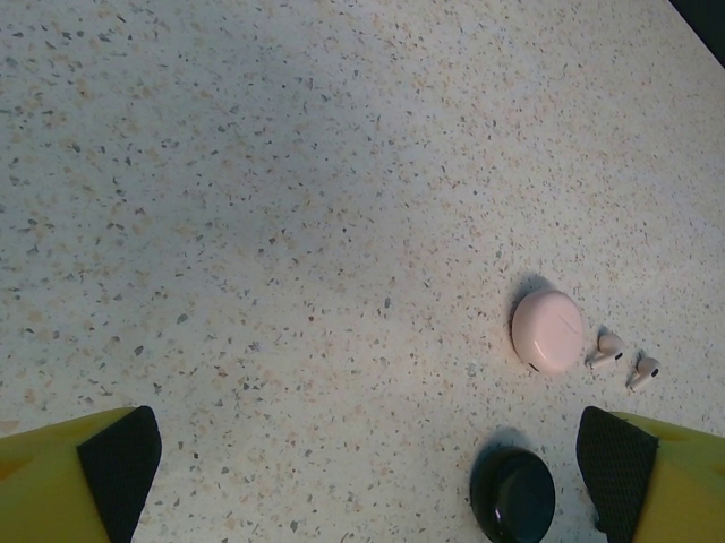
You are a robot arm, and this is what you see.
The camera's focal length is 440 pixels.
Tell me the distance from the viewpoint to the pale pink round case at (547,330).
0.247 metres
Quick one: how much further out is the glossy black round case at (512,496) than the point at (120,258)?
0.054 metres
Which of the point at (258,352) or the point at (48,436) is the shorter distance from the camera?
the point at (48,436)
